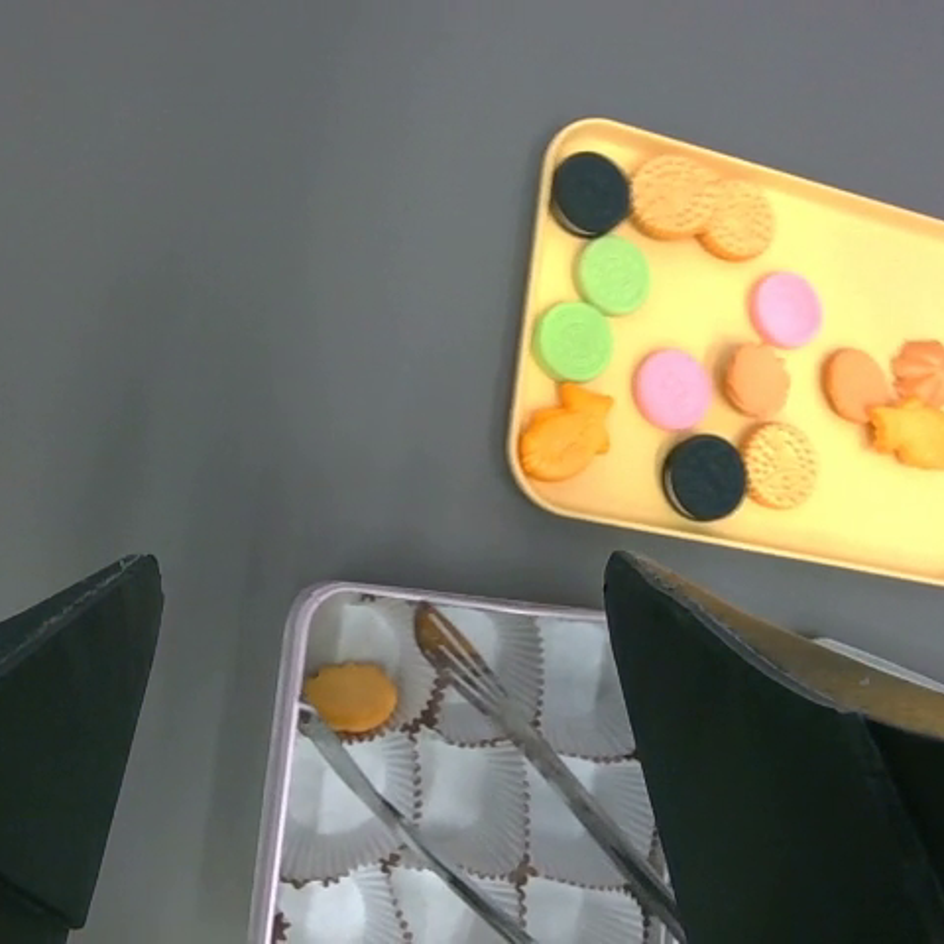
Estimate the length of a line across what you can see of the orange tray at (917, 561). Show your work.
Physical size ≈ 22.0 cm
Edges: (733, 545), (800, 179)
Size in pixels = √((800 - 733)² + (545 - 179)²) = 372 px
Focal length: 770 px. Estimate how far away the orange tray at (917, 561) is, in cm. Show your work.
Distance from the camera = focal length × physical size / size in pixels = 770 × 22.0 / 372 = 45.5 cm
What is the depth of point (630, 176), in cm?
42.4
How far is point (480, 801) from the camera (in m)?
0.345
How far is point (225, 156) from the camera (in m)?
0.384
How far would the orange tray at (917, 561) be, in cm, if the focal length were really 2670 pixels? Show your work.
Distance from the camera = focal length × physical size / size in pixels = 2670 × 22.0 / 372 = 157.9 cm
